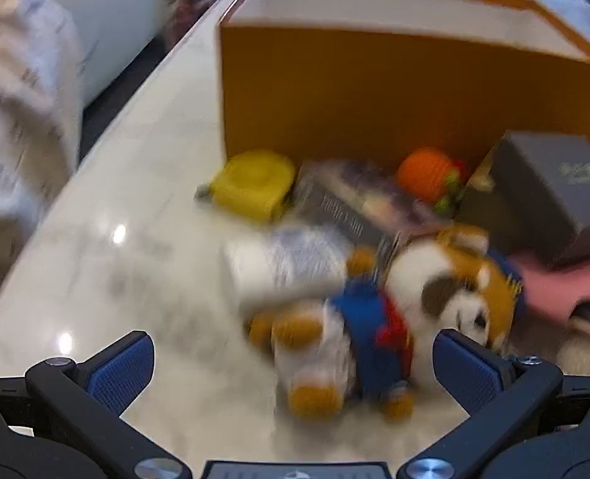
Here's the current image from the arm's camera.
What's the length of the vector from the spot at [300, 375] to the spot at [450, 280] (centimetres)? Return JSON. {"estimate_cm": 7.6}
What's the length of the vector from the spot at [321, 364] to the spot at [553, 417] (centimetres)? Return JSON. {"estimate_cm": 10.5}
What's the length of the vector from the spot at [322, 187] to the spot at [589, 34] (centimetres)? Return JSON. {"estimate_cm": 203.2}
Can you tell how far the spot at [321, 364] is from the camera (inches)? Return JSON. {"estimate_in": 6.9}
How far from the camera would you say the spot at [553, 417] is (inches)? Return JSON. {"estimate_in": 3.2}
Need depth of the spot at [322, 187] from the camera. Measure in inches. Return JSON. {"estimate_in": 11.0}
